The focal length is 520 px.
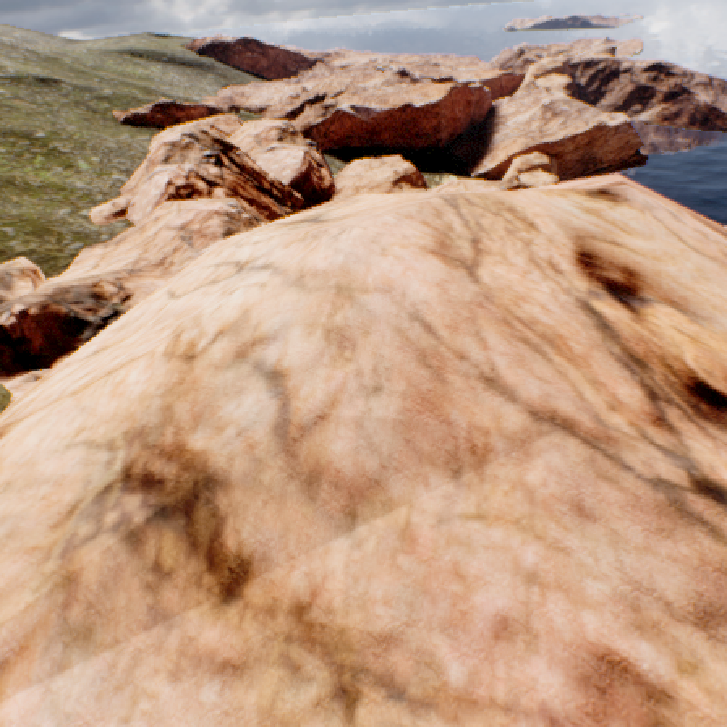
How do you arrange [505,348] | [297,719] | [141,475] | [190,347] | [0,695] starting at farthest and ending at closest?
[190,347] > [505,348] > [141,475] > [0,695] > [297,719]

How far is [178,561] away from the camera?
3230 millimetres

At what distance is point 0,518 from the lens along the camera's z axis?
12.4ft

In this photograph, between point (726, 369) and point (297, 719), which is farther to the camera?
point (726, 369)

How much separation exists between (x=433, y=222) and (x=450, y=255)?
57 cm

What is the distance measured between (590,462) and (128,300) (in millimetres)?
26754

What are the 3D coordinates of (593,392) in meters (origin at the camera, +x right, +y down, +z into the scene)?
(1.73, 0.22, 4.14)

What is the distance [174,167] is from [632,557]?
44010mm

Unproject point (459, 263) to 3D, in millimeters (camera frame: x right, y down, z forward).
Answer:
(876, -950, 4968)

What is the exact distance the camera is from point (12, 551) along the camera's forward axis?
3465 millimetres

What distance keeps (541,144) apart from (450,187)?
98.1 feet

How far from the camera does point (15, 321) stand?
830 inches

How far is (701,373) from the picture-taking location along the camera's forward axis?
4.78 metres

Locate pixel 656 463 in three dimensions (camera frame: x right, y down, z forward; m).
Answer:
(1.93, 0.66, 3.67)

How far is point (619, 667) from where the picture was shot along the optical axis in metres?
2.76

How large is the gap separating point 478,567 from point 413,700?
0.79 m

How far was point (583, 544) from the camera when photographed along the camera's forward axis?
3182 millimetres

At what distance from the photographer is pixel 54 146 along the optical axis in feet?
157

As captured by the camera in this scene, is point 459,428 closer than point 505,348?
Yes

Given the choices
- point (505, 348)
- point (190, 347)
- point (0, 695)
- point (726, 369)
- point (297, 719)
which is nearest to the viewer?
point (297, 719)

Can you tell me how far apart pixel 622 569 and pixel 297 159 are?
53.7 meters

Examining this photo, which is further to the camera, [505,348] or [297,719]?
[505,348]

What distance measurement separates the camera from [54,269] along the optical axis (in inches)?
1216
